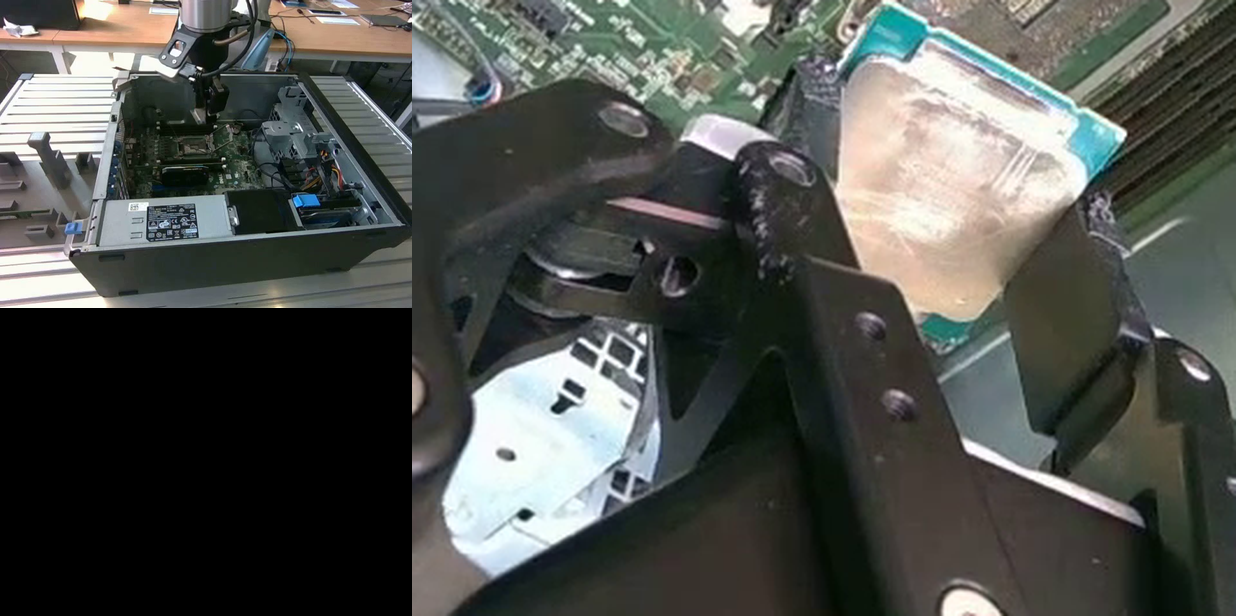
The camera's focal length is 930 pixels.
Q: Which is the closer of the two, point (904, 307) or the cpu at pixel (944, 178)?
A: point (904, 307)
Q: Along the viewing direction, how far away is point (1209, 526), in millimetres? Just the number.
A: 84
Q: In this image, which is closer: point (548, 126) or point (1119, 10)?
A: point (548, 126)
Q: Out of point (432, 473) and point (1055, 276), which one is the farther away?
A: point (1055, 276)
